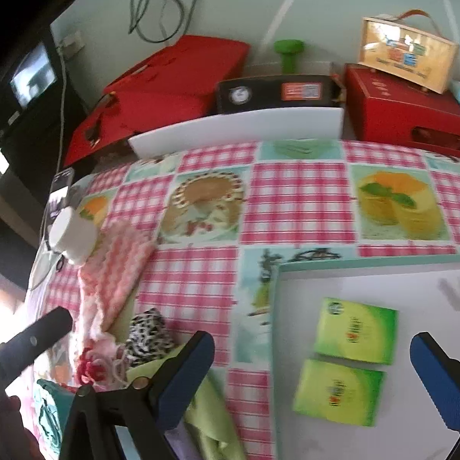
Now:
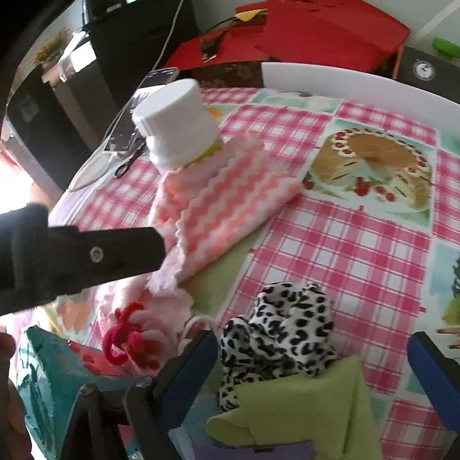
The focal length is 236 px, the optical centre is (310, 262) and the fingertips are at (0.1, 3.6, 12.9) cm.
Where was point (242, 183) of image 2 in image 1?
[121, 257]
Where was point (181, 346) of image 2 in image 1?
[115, 364]
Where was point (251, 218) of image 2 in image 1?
[130, 278]
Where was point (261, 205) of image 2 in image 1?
[132, 267]
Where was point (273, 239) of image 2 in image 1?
[145, 286]
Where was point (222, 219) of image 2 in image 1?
[117, 283]
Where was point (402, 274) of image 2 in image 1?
[219, 282]
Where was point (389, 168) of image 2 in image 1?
[211, 203]
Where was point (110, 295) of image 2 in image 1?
[76, 350]
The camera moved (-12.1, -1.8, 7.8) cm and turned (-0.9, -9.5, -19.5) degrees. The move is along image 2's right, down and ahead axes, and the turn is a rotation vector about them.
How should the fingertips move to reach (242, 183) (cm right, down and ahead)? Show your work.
In image 1: (121, 257)
Lens distortion: too large to triangulate
Depth by eye ≈ 17.2 cm
Right of the camera ≈ -5.3 cm
Down from the camera ≈ -6.2 cm
Offset = (right, down, depth) - fingertips = (-5.3, -6.2, 17.2) - (0.1, 3.6, 12.9) = (-5.4, -9.8, 4.3) cm
Would the fingertips close on that exact spot? no
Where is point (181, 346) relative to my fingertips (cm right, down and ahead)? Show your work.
In image 1: (115, 364)
Lens distortion: large, but it mostly cancels out here
Without the rotation = (115, 364) rotated by (0.9, 9.5, 19.5) degrees = (155, 292)
Shift in y = 292 - 346 = -54 px
Pixels from centre = 292 - 262 = 30 px
Depth = (focal length × move down - pixels from centre × move ahead) / shift = (236 × (-1.8) - 30 × 7.8) / (-54) = (-424.8 - 234) / (-54) = -658.8 / (-54) = 12.2 cm
Right of the camera ≈ -7.8 cm
Down from the camera ≈ 5.1 cm
Offset = (right, down, depth) - fingertips = (-7.8, 5.1, 12.2) - (0.1, 3.6, 12.9) = (-7.9, 1.5, -0.7) cm
Would the fingertips close on that exact spot? no
